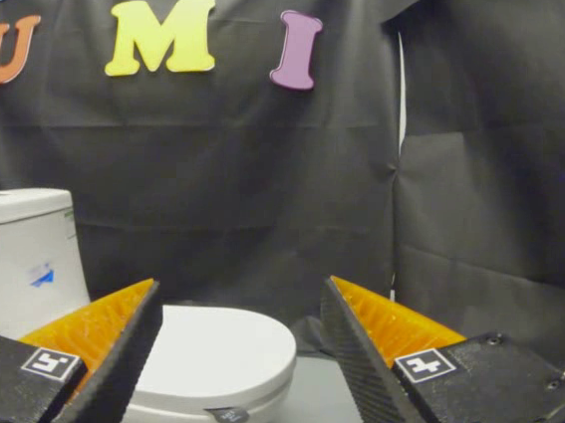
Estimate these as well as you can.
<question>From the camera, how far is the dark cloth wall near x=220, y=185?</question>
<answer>Its depth is about 108.7 centimetres.</answer>
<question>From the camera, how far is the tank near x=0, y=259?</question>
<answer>Its depth is about 37.2 centimetres.</answer>
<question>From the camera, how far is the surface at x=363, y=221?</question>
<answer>Its depth is about 108.7 centimetres.</answer>
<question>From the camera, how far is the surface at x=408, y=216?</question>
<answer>Its depth is about 93.1 centimetres.</answer>
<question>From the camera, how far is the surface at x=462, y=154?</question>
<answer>Its depth is about 70.6 centimetres.</answer>
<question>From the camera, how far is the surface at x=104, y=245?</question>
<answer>Its depth is about 107.1 centimetres.</answer>
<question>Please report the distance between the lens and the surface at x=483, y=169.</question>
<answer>That's 64.4 centimetres.</answer>
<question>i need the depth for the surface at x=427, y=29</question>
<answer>Approximately 71.9 centimetres.</answer>
